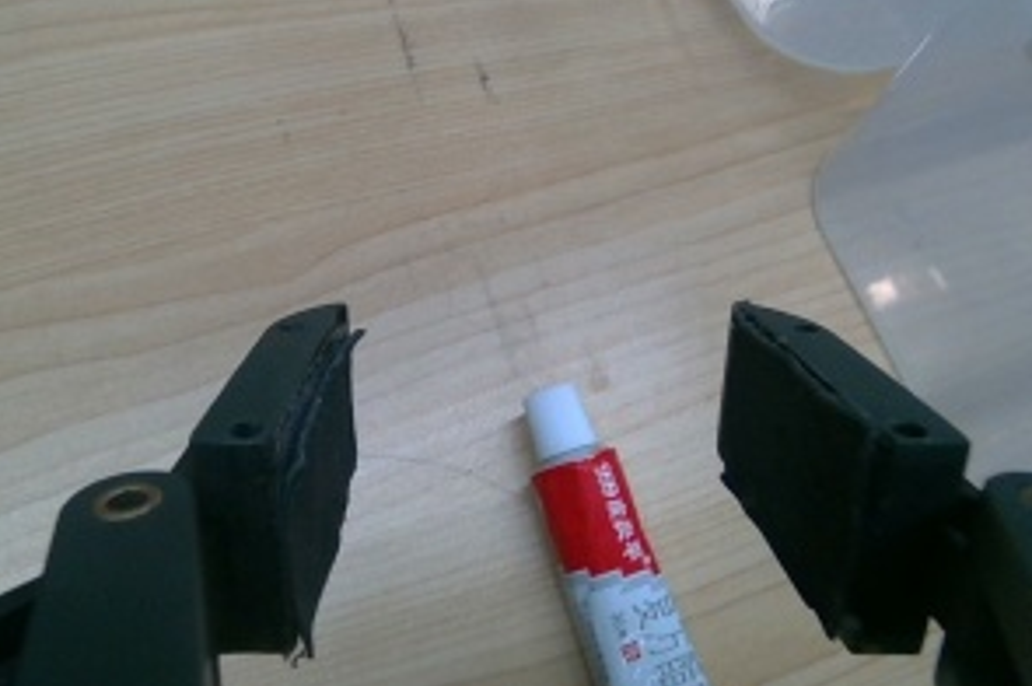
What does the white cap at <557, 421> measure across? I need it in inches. 0.5
